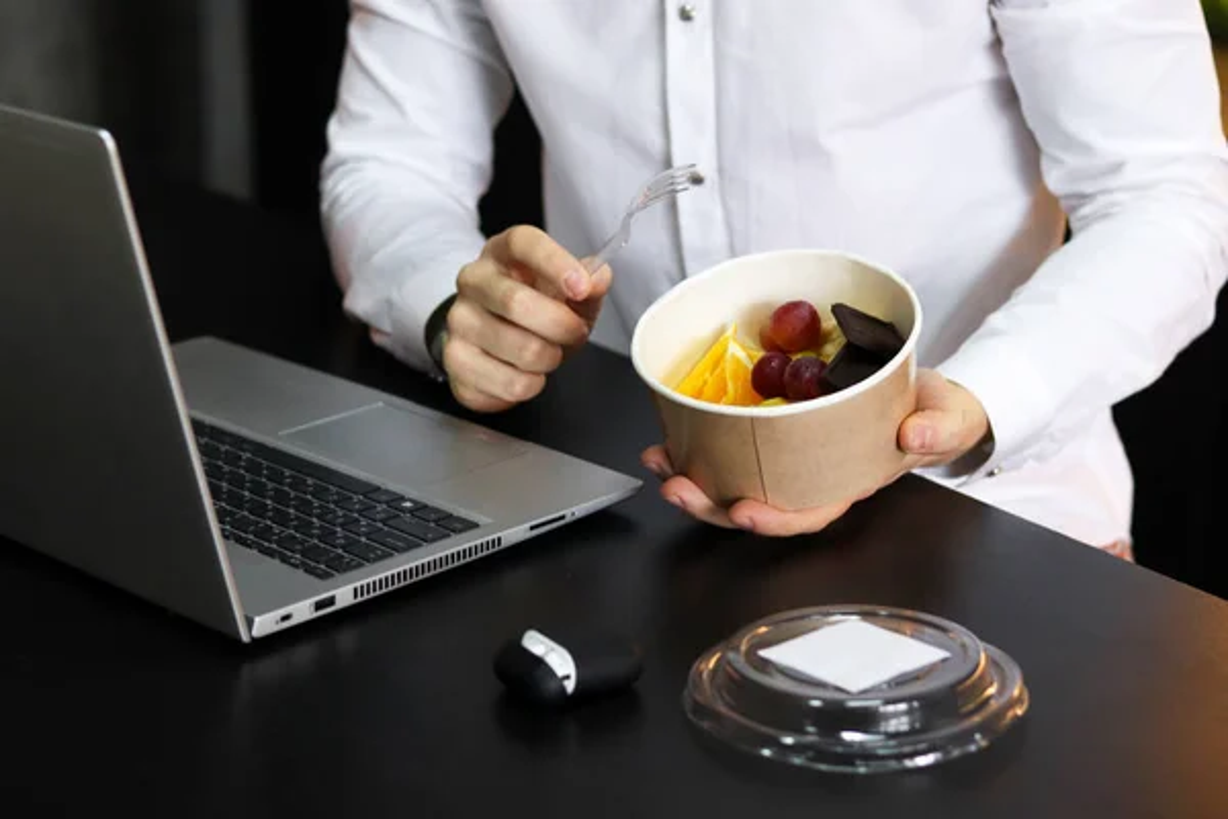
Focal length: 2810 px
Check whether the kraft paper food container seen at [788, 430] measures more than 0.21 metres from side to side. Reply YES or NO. NO
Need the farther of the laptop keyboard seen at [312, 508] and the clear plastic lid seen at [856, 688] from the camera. laptop keyboard
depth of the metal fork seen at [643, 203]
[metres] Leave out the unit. 1.5
